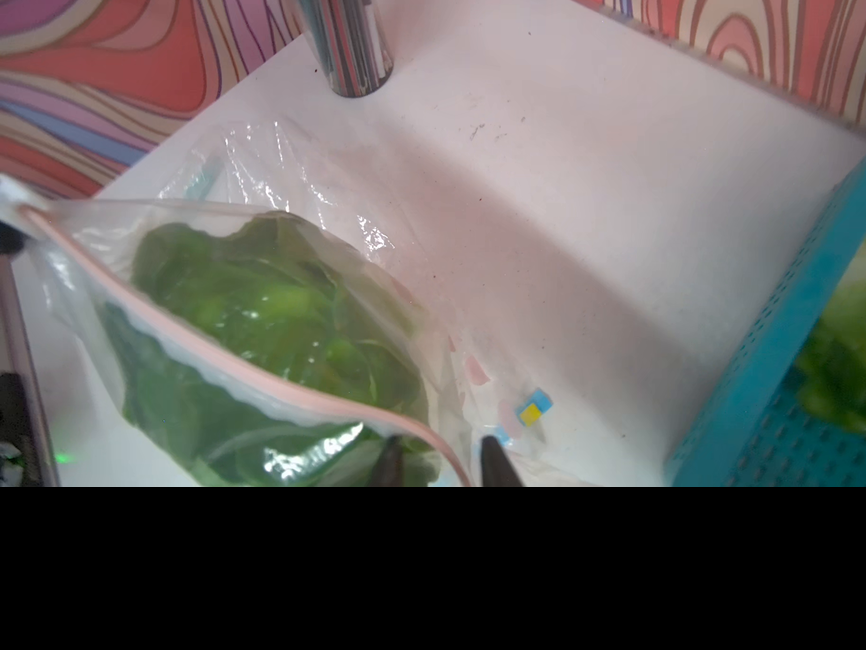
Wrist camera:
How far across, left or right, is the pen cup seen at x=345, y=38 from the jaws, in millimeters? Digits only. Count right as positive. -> -102
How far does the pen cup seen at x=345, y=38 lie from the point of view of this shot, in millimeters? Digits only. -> 334
